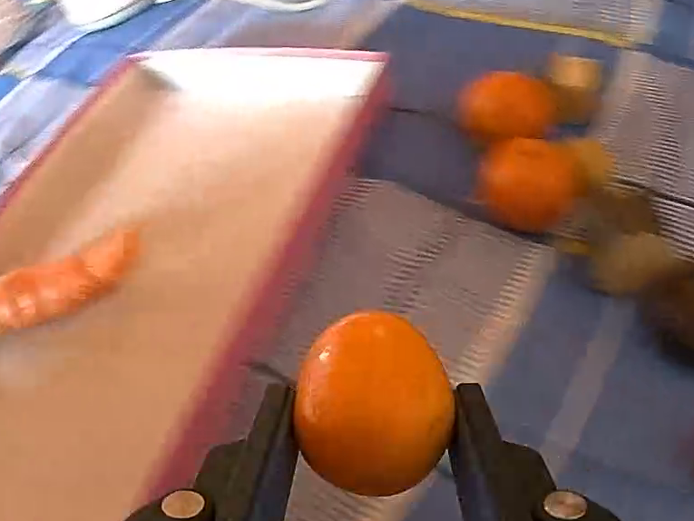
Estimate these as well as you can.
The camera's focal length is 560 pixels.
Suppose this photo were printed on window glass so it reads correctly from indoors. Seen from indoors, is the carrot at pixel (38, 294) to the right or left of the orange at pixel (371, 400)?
Left
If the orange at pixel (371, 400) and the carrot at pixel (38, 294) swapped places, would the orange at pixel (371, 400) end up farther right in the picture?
No
